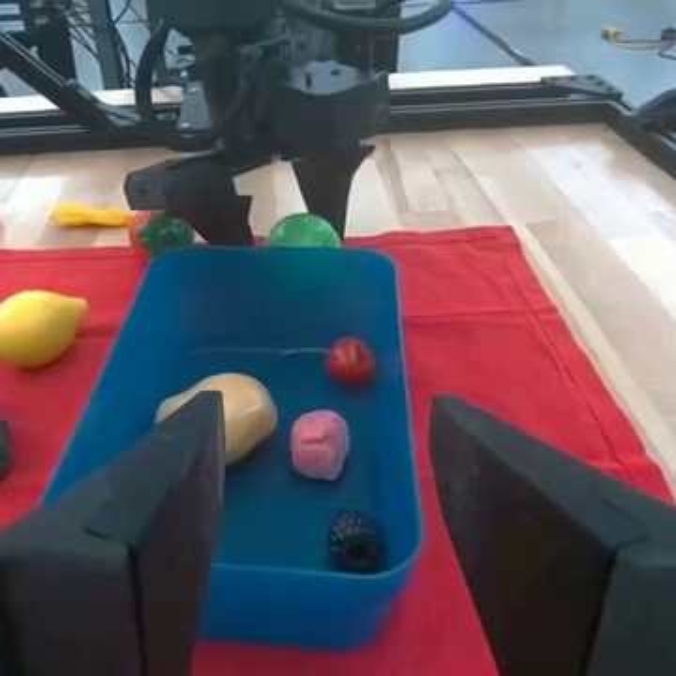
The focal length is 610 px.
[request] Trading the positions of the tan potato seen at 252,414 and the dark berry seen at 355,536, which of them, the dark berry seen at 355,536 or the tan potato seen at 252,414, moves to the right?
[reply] the tan potato
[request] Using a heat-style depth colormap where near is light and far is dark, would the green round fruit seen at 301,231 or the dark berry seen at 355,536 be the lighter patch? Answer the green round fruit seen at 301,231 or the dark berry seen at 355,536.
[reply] the dark berry
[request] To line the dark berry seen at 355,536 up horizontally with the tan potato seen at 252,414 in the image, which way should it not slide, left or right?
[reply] right
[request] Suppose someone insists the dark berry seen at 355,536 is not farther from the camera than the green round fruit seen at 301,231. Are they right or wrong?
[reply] right
